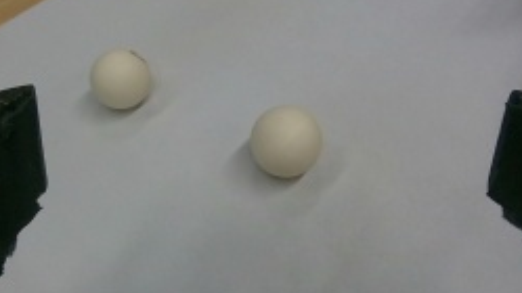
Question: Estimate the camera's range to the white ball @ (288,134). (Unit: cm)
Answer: 23.6 centimetres.

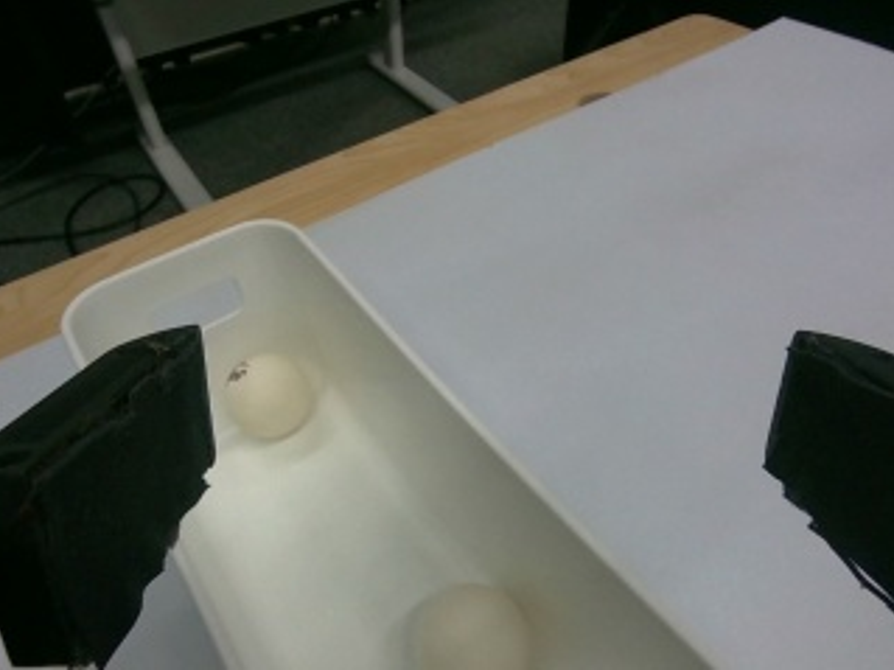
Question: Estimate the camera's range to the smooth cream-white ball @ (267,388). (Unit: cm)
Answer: 27.7 centimetres.

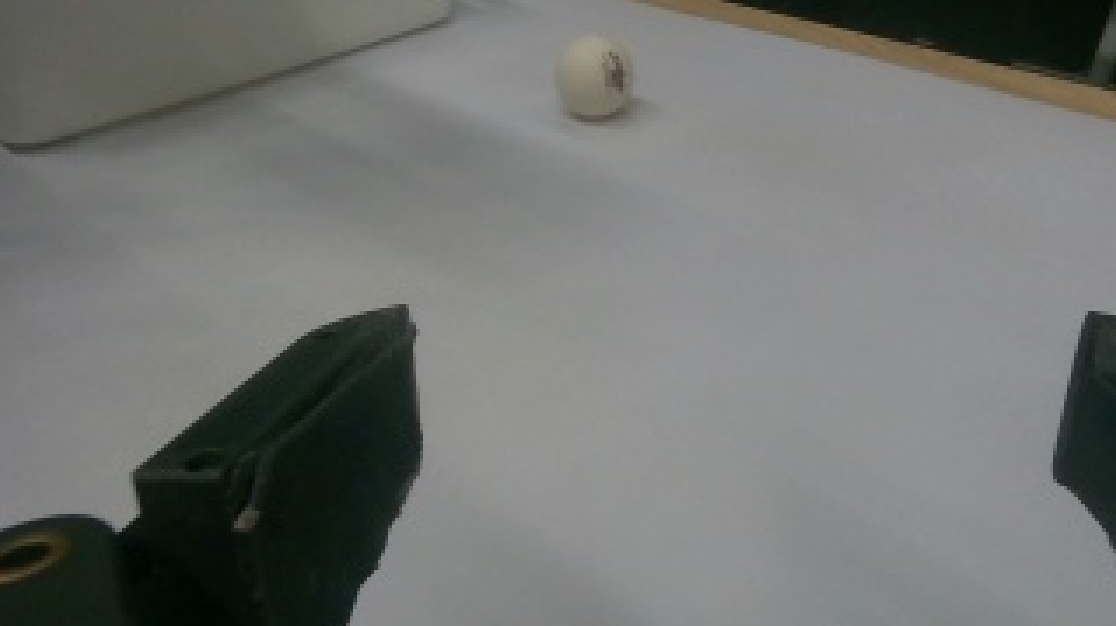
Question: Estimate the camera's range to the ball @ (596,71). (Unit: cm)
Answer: 36.6 centimetres.

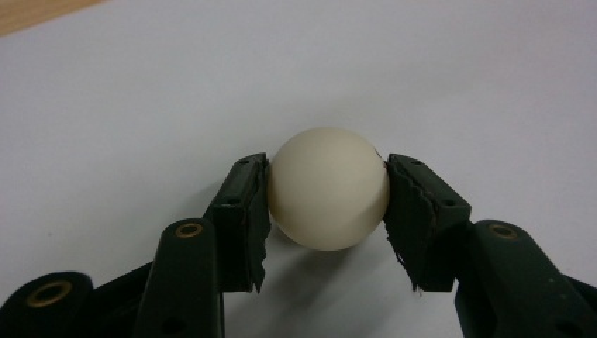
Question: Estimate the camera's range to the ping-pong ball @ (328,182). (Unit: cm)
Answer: 7.2 centimetres.

